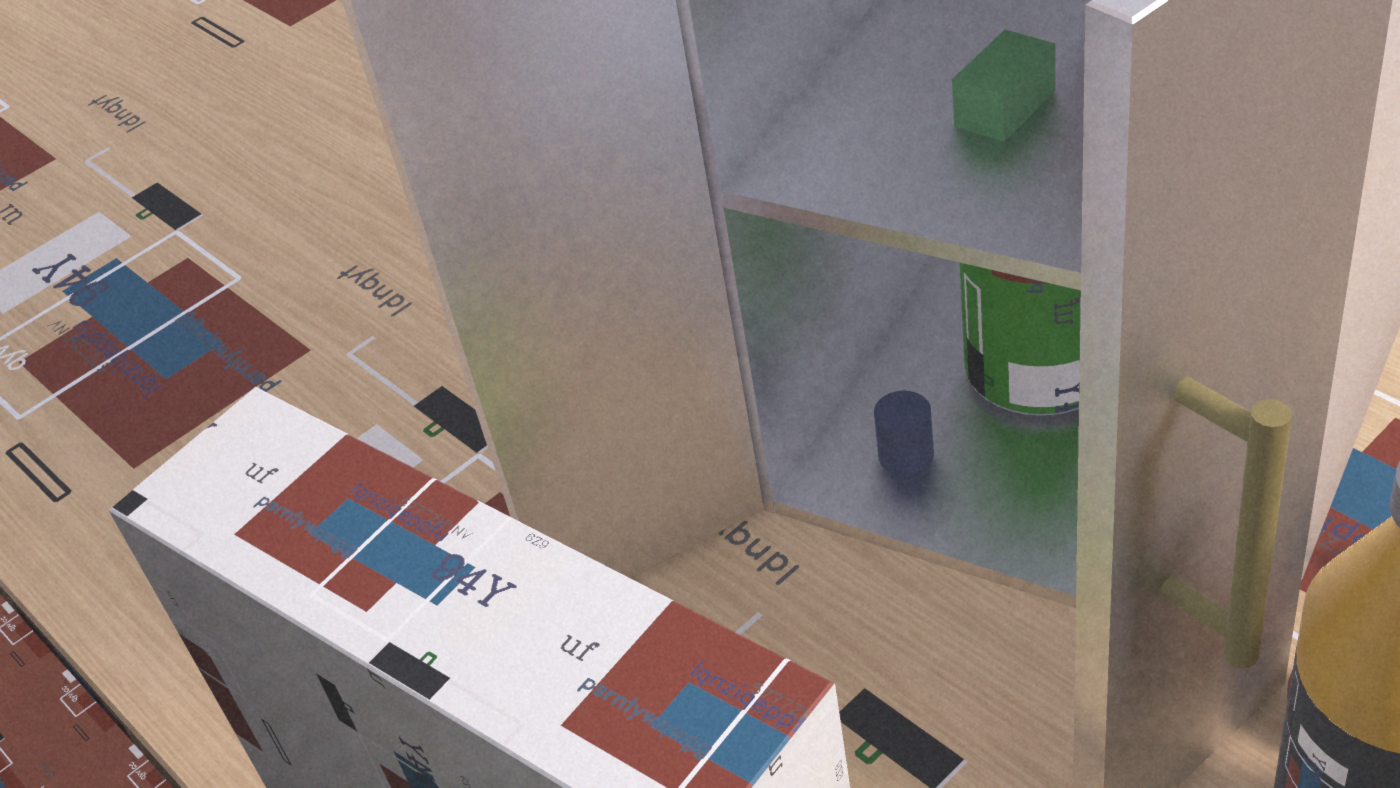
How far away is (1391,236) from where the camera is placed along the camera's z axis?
698mm

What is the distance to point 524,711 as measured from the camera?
1.302ft

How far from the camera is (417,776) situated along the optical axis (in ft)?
1.462

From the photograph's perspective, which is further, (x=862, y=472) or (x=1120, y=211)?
(x=862, y=472)

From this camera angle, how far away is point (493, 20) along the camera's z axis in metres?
0.580

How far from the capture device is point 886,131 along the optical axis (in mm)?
683

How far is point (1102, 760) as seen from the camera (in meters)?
0.603

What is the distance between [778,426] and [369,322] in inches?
10.99

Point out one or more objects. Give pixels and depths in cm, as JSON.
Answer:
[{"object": "block", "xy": [1004, 85], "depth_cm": 65.6}]

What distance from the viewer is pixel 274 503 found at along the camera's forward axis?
1.502 feet

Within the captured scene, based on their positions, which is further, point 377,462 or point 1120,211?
point 377,462

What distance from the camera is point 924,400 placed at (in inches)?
30.94

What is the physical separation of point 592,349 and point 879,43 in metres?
0.182

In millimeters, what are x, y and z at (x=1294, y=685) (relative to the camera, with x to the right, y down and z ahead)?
(193, 94, 554)

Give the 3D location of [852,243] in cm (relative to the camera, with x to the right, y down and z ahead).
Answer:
(7.1, -7.0, 80.0)

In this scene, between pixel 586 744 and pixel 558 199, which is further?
pixel 558 199

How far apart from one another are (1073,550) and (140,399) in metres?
0.502

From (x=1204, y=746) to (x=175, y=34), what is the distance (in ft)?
2.865
